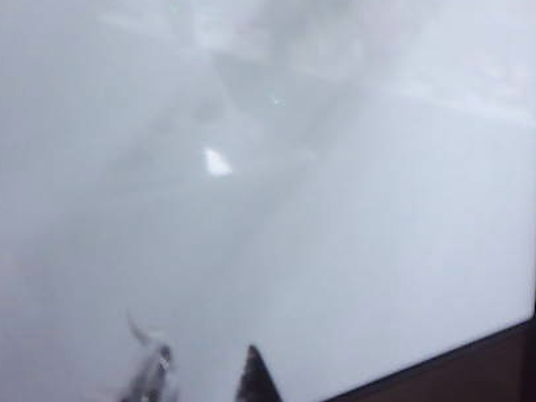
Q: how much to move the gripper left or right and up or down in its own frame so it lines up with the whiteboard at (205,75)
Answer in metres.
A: Move the gripper 0.043m to the left and 0.116m down.
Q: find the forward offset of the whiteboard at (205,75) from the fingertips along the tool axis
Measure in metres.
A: It's 0.379m.
